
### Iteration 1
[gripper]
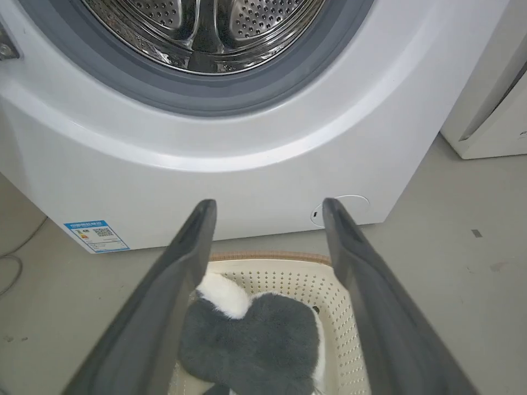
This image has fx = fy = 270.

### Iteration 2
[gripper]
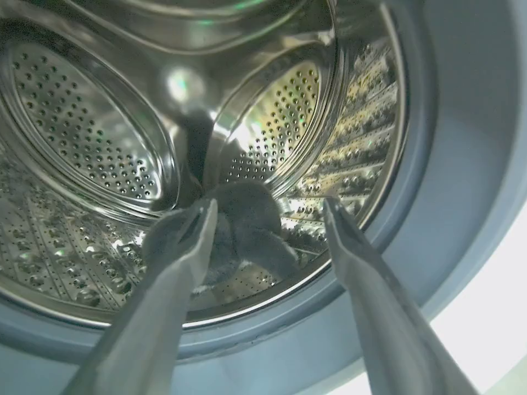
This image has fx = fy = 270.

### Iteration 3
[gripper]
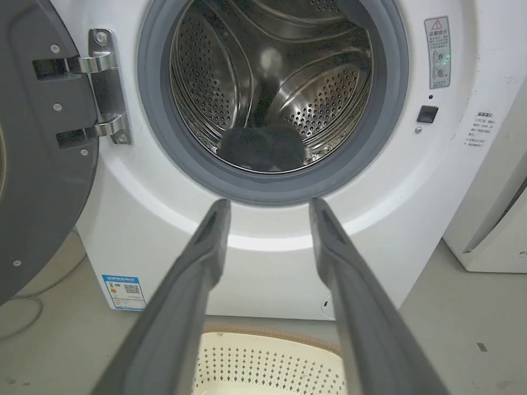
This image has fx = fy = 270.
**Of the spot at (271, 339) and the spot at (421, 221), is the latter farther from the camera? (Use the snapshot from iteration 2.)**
No.

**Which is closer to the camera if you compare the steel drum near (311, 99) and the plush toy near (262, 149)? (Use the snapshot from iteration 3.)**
Should be the plush toy.

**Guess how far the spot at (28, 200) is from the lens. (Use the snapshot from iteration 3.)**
Around 30.2 centimetres.

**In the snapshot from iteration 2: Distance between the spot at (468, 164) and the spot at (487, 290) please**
I get 10.0 centimetres.

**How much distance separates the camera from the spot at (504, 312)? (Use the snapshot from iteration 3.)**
I'd say 64.7 centimetres.

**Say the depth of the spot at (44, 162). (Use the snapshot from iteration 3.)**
The spot at (44, 162) sits about 29.7 centimetres away.

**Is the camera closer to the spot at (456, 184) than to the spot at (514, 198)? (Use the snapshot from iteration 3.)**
Yes.

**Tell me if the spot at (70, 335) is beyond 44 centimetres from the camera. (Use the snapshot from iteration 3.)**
Yes.

